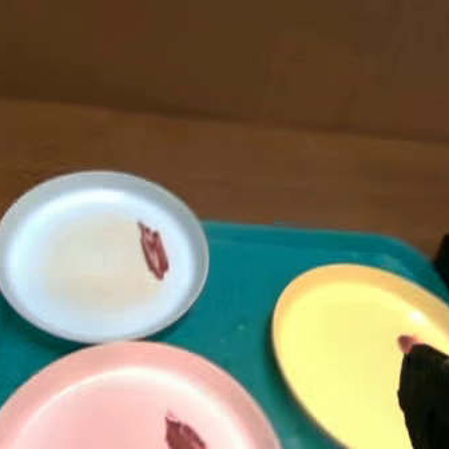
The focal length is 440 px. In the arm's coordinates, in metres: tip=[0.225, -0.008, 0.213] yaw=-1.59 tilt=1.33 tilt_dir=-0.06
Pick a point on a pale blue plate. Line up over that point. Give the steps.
Pale blue plate: at (82, 257)
Where the gripper would land: below the picture
Error right in the picture ≈ -0.068 m
Error up in the picture ≈ 0.221 m
Picture right, in the arm's axes = (cos(yaw), sin(yaw)) = (cos(-1.59), sin(-1.59)) = (-0.019, -1.000)
Picture up, in the arm's axes = (-sin(yaw), cos(yaw)) = (1.000, -0.019)
Move = error right * picture right + error up * picture up = -0.068 * (-0.019, -1.000) + 0.221 * (1.000, -0.019) = (0.222, 0.064) m
Goal = tip + move = (0.225, -0.008) + (0.222, 0.064) = (0.447, 0.056) m
Distance to move = sqrt(0.222^2 + 0.064^2) = 0.231 m
Lined up before the move (within 0.02 m)? 0.231 >= 0.02, so no
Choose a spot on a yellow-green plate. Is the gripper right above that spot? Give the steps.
Yellow-green plate: at (349, 342)
Where the gripper would land: below the picture
Error right in the picture ≈ 0.168 m
Error up in the picture ≈ 0.158 m
Picture right, in the arm's axes = (cos(yaw), sin(yaw)) = (cos(-1.59), sin(-1.59)) = (-0.019, -1.000)
Picture up, in the arm's axes = (-sin(yaw), cos(yaw)) = (1.000, -0.019)
Move = error right * picture right + error up * picture up = 0.168 * (-0.019, -1.000) + 0.158 * (1.000, -0.019) = (0.155, -0.171) m
Goal = tip + move = (0.225, -0.008) + (0.155, -0.171) = (0.380, -0.179) m
Distance to move = sqrt(0.155^2 + (-0.171)^2) = 0.231 m
Lined up (within 0.02 m)? 0.231 >= 0.02, so no
